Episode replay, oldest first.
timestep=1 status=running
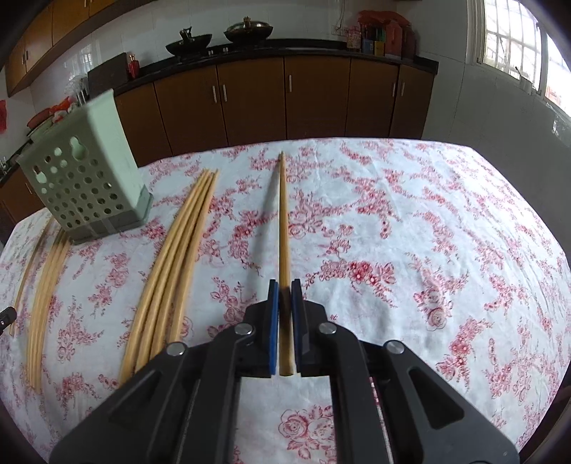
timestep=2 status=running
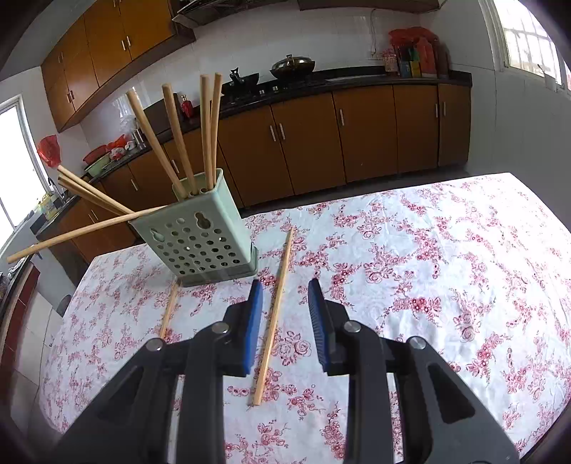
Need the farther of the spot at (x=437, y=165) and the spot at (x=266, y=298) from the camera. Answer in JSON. {"value": "spot at (x=437, y=165)"}
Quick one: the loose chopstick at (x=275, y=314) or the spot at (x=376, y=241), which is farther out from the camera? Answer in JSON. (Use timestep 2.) {"value": "spot at (x=376, y=241)"}
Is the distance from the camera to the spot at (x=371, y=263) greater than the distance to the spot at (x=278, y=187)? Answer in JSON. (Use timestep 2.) {"value": false}
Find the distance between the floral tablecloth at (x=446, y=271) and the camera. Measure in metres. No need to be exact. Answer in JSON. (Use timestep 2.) {"value_m": 0.23}
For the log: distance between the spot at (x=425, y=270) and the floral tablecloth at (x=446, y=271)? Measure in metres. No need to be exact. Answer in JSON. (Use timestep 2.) {"value_m": 0.03}
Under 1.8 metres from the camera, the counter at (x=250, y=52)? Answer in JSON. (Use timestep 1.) {"value": true}
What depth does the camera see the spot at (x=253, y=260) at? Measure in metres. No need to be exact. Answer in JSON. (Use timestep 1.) {"value_m": 0.17}
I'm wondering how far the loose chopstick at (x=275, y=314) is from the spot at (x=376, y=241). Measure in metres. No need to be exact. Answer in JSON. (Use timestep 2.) {"value_m": 0.17}
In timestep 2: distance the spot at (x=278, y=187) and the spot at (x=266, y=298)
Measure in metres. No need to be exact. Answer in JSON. {"value_m": 1.30}
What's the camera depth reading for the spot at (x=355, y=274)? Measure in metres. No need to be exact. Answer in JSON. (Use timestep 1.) {"value_m": 0.16}
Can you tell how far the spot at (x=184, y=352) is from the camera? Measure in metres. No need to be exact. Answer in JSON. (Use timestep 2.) {"value_m": 0.07}
